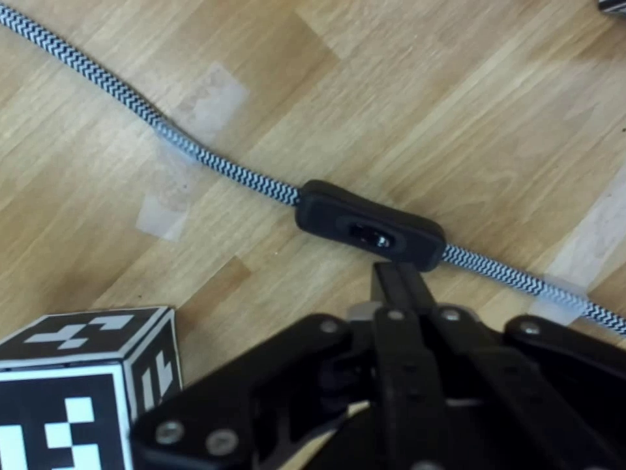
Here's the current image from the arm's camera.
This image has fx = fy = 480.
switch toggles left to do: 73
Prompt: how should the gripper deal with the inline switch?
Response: hold its black housing steady and press the rocker gently, without tugging on the cord.

Prompt: Distance from camera: which is greater, the surface at (522, 379) or the marker cube near (38, 392)?
Response: the marker cube near (38, 392)

Prompt: Say the depth of the small glossy inset near (373, 235). Use cm.
Response: 18.1cm

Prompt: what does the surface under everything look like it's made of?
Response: it looks like light brown wood or a wood-look laminate.

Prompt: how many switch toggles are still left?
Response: there are 73 switch toggles left.

Prompt: What distance separates the small glossy inset near (373, 235) from the surface at (522, 379)? Use cm.
Response: 9.3cm

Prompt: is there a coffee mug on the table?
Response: no, there isn't one

